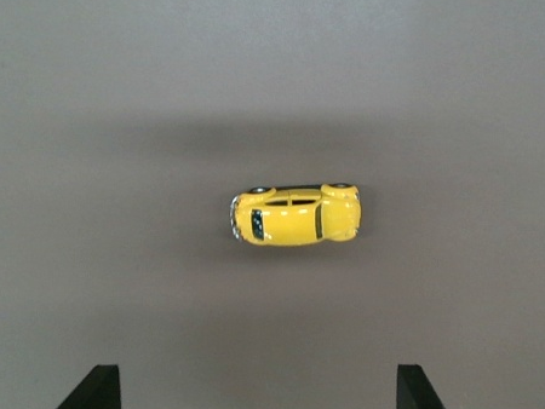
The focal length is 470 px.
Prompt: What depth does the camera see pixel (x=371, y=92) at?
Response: Approx. 37.6 cm

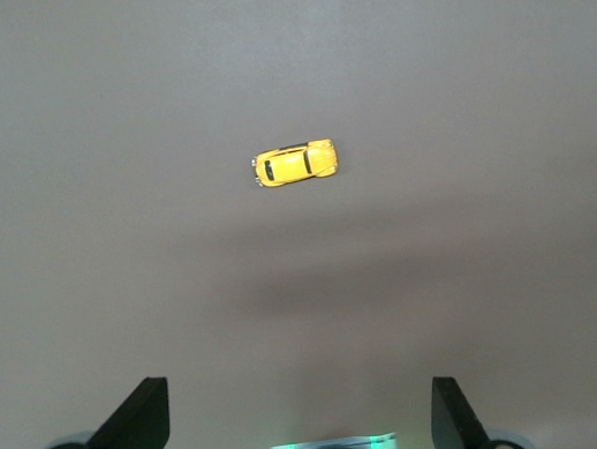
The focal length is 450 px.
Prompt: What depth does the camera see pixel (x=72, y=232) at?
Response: Approx. 63.6 cm

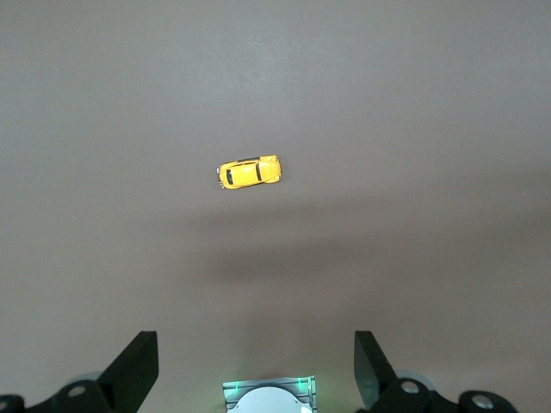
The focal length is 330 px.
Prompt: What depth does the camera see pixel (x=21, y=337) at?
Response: Approx. 66.4 cm

